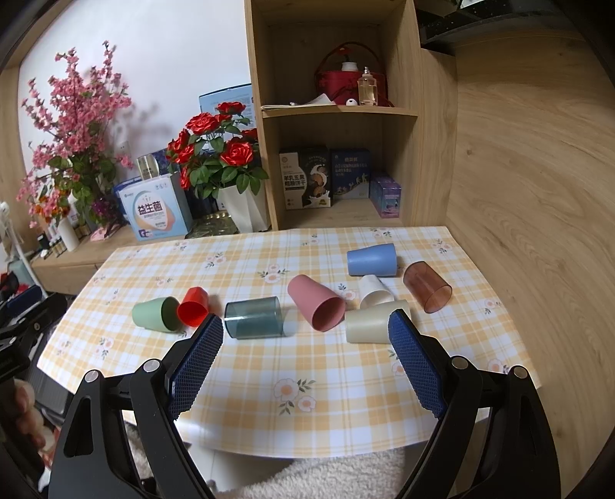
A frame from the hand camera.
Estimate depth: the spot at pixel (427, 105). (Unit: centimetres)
48.2 centimetres.

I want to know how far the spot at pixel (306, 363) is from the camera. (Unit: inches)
14.1 inches.

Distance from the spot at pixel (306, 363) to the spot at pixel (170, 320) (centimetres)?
27.6 centimetres.

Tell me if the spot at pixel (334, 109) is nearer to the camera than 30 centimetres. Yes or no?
No.

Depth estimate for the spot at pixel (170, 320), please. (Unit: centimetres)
40.4 centimetres.

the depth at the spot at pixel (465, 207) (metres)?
0.548 metres.

